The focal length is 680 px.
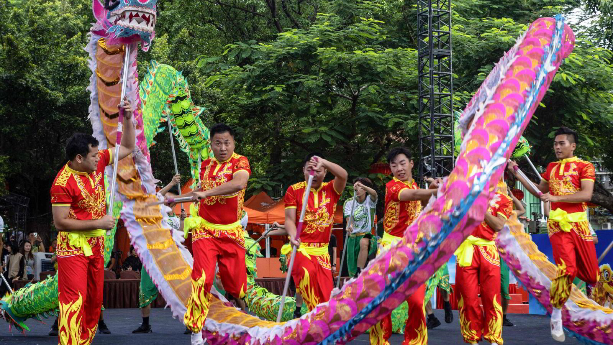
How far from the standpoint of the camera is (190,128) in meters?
7.59

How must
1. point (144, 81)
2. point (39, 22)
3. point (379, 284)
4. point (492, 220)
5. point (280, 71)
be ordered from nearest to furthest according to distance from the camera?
point (379, 284), point (492, 220), point (144, 81), point (280, 71), point (39, 22)

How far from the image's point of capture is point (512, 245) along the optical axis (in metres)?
6.45

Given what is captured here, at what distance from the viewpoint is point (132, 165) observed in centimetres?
614

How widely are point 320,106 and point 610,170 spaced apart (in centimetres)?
1000

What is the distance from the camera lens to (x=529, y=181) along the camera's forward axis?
6.40 meters

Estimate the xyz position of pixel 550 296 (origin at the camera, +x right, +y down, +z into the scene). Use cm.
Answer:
(210, 106, 582)

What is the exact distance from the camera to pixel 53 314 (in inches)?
278

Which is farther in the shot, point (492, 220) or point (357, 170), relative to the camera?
point (357, 170)

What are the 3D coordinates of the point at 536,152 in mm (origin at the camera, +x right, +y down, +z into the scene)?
(4658, -407, 13711)

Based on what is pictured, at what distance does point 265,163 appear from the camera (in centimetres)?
1838

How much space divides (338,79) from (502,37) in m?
3.37

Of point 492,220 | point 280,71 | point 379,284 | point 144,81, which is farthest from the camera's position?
point 280,71

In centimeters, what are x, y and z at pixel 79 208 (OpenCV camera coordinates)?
(-161, 25, 480)

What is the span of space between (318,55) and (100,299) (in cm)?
925

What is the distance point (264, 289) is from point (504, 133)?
4158 millimetres

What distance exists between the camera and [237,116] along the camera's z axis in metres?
13.9

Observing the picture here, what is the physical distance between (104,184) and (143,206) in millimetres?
1038

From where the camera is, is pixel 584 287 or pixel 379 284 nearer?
pixel 379 284

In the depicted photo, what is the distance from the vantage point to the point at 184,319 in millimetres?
5262

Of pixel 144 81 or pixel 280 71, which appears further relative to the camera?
pixel 280 71

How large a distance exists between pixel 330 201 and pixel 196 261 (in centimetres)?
124

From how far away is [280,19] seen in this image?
18.5 meters
